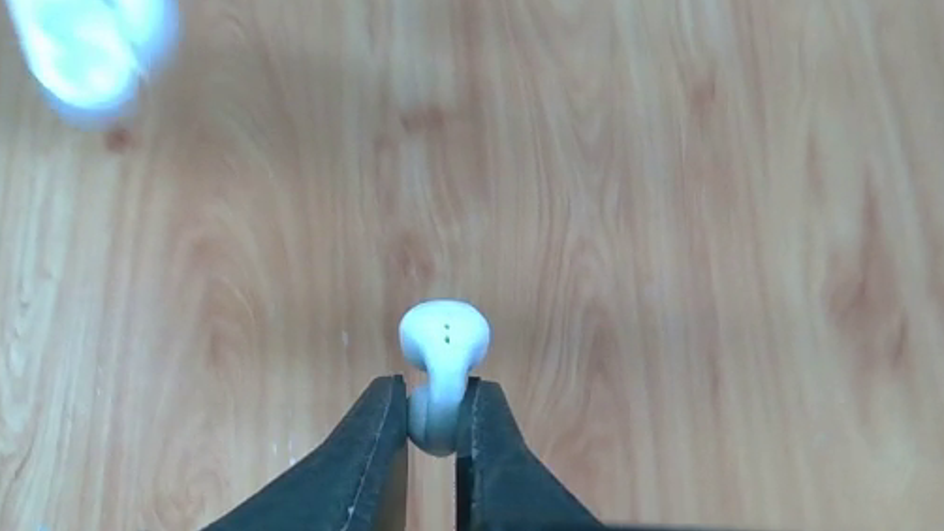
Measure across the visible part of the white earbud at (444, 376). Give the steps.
Actual size ≈ 2.6 cm
Edges: (444, 300), (444, 454)
Size in pixels = 454 - 300 = 154 px
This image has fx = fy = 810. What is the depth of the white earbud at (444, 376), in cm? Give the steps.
Depth = focal length · actual size / size in pixels = 810 · 2.6 / 154 = 13.7 cm
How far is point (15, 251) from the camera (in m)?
0.400
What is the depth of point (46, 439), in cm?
37.5
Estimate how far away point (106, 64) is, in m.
0.205
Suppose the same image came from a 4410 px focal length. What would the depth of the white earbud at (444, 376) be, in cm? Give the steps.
Depth = focal length · actual size / size in pixels = 4410 · 2.6 / 154 = 74.5 cm
